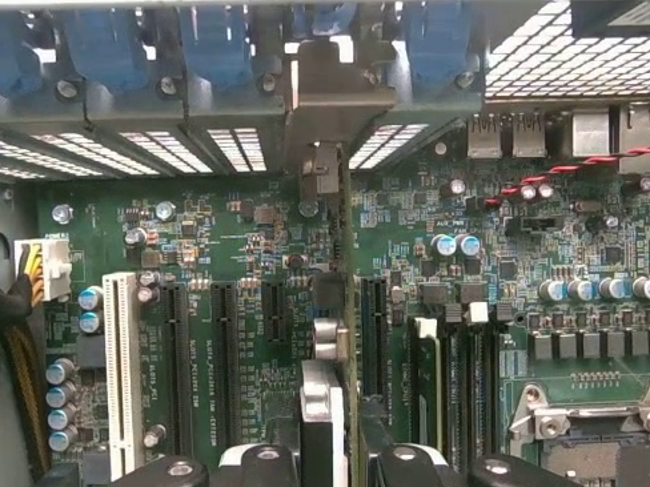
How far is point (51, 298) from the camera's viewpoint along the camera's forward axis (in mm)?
190

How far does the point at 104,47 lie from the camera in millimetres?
92

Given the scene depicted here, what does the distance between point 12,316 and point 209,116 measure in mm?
100

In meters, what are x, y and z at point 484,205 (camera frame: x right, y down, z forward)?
(0.063, -0.015, 0.211)

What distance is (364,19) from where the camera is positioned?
106mm

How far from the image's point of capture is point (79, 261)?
210 millimetres

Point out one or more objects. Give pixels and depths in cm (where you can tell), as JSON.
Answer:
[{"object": "blue retention clips", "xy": [213, 51], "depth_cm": 9.4}, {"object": "thin dark gpu card", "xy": [323, 324]}, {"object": "green motherboard", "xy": [505, 256], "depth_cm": 22.4}]

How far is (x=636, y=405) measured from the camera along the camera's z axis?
0.228 m

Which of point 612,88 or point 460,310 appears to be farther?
point 460,310

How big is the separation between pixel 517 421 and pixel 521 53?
154mm

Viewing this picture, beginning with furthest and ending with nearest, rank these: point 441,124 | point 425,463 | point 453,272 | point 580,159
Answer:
1. point 453,272
2. point 580,159
3. point 441,124
4. point 425,463

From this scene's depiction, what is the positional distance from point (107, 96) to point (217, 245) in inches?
4.50

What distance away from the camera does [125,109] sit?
10.6 cm

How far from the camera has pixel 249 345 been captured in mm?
216

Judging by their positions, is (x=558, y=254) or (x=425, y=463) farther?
(x=558, y=254)

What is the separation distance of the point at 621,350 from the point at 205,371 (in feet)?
0.571

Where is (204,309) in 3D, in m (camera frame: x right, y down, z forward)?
(-0.050, 0.027, 0.214)

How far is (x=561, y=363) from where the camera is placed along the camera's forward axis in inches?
8.89
